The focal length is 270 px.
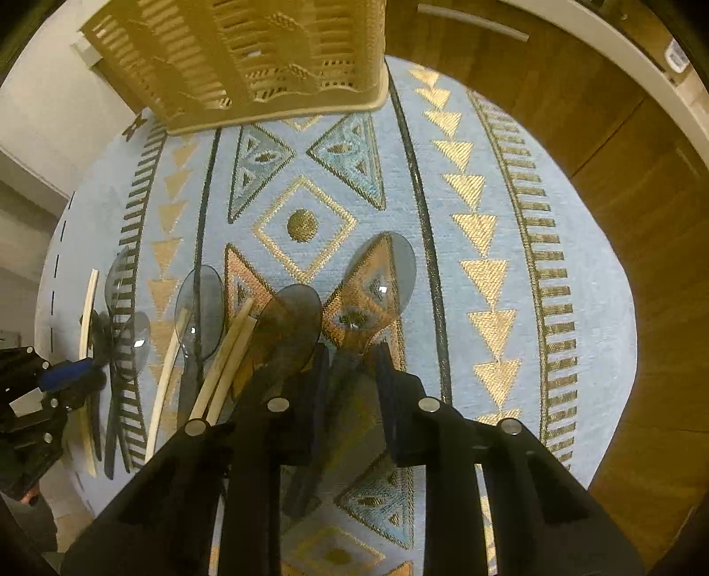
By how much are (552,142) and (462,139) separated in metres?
0.391

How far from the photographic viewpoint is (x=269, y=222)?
14.7 cm

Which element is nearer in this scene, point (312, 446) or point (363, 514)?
point (312, 446)

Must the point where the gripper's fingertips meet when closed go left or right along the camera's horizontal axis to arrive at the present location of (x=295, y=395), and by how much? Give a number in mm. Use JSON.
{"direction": "left", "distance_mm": 20}

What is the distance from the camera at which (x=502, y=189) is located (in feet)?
0.467

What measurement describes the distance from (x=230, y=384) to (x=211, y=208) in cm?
10.7

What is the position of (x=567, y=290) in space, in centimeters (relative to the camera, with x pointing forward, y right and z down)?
(12.9, 13.2, 0.1)

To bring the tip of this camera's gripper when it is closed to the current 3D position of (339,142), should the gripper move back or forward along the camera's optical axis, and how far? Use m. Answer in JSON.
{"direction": "forward", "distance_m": 0.025}

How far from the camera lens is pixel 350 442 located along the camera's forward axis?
0.405 ft

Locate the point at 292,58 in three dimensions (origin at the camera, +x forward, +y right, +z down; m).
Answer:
(0.112, -0.034, -0.132)

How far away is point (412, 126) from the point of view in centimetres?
15.3

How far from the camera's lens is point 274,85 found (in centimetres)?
13.3

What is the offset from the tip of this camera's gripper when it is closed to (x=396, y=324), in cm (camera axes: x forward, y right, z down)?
(0.4, 2.1, -1.9)

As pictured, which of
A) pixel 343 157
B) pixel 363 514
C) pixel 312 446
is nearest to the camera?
pixel 312 446

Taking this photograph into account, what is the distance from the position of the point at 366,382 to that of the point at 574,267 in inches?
5.83

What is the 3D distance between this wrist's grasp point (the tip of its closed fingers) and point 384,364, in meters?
0.029

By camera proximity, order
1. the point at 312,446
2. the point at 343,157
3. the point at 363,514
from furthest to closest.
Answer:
1. the point at 343,157
2. the point at 363,514
3. the point at 312,446

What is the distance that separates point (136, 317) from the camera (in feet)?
0.469

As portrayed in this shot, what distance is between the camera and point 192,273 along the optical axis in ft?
0.476

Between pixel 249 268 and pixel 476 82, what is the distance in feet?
1.352

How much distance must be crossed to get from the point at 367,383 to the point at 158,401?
0.440 feet

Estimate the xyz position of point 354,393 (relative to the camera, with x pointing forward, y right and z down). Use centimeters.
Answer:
(12.8, 0.1, 5.2)

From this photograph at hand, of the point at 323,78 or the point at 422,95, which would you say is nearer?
the point at 323,78

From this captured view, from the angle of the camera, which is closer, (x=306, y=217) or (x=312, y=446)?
(x=312, y=446)

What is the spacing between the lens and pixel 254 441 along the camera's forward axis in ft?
0.204

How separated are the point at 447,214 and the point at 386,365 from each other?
90 millimetres

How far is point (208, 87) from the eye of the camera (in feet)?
0.413
